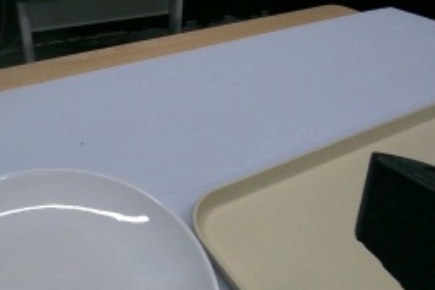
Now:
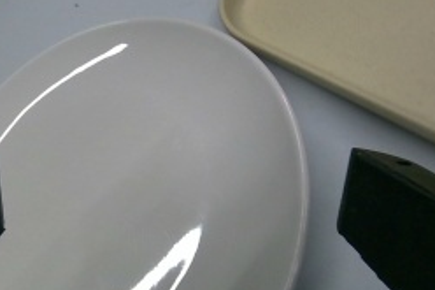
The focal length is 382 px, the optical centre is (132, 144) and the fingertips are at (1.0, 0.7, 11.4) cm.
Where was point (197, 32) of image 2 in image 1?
[172, 220]
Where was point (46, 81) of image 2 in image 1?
[33, 199]
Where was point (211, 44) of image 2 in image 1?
[176, 233]
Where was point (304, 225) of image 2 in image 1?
out of view
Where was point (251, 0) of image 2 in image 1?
[215, 215]
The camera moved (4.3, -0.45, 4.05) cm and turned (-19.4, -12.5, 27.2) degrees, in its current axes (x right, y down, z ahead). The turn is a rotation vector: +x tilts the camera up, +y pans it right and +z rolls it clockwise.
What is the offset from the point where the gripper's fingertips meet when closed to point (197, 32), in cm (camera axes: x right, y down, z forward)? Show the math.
Same point in image 1: (172, 220)
Lens distortion: small
Without the rotation = (172, 220) rotated by (19.4, 12.5, -27.2) degrees = (259, 45)
Shift in x = 259 - 197 = 62 px
Pixels from centre = 259 - 132 = 127 px
Depth = (focal length * move right - pixels from centre * move ahead) / shift = (382 * 4.3 - 127 * 4.05) / 62 = (1642.6 - 514.35) / 62 = 1128.25 / 62 = 18.2 cm
Right of the camera = (x - centre x) * depth / focal length = (197 - 132) * 18.2 / 382 = 3.1 cm
Down from the camera = (y - centre y) * depth / focal length = (32 - 144) * 18.2 / 382 = -5.3 cm
From the fingertips = (right, down, depth) - fingertips = (3.1, -5.3, 18.2) - (1.0, 0.7, 11.4) = (2.1, -6.0, 6.8) cm
Between the fingers? no
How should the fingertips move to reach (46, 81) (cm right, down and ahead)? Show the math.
Same point in image 1: (33, 199)
Lens distortion: small
Without the rotation = (33, 199) rotated by (19.4, 12.5, -27.2) degrees = (121, 92)
Shift in x = 121 - 46 = 75 px
Pixels from centre = 121 - 132 = -11 px
Depth = (focal length * move right - pixels from centre * move ahead) / shift = (382 * 4.3 - (-11) * 4.05) / 75 = (1642.6 - (-44.55)) / 75 = 1687.15 / 75 = 22.5 cm
Right of the camera = (x - centre x) * depth / focal length = (46 - 132) * 22.5 / 382 = -5.1 cm
Down from the camera = (y - centre y) * depth / focal length = (81 - 144) * 22.5 / 382 = -3.7 cm
From the fingertips = (right, down, depth) - fingertips = (-5.1, -3.7, 22.5) - (1.0, 0.7, 11.4) = (-6.1, -4.4, 11.1) cm
Between the fingers? no
